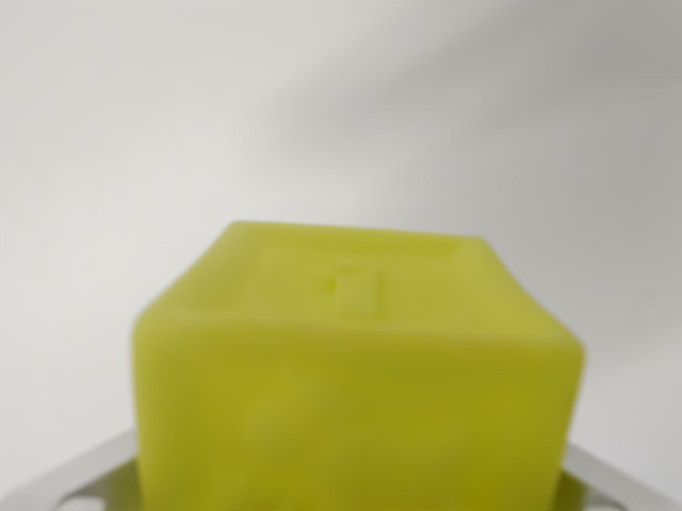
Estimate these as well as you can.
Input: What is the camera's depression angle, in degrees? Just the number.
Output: 72
